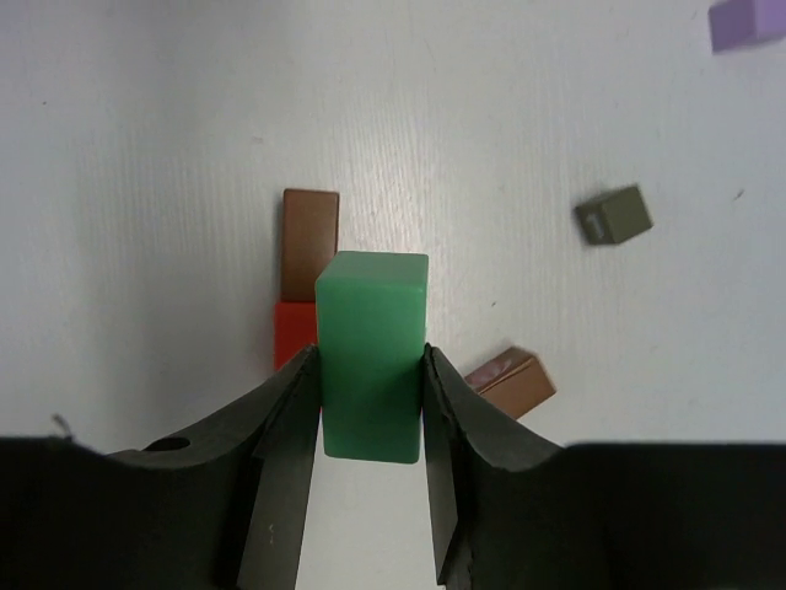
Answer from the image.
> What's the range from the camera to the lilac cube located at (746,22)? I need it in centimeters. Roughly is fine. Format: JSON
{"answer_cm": 31}
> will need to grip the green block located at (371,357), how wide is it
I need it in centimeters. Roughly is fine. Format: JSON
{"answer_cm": 3}
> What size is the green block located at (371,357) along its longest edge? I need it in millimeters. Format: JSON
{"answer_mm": 64}
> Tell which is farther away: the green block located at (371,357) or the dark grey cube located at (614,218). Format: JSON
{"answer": "dark grey cube"}
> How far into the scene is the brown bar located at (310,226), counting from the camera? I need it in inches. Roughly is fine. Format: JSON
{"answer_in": 10}
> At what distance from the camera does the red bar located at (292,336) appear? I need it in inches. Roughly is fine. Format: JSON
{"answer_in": 10}
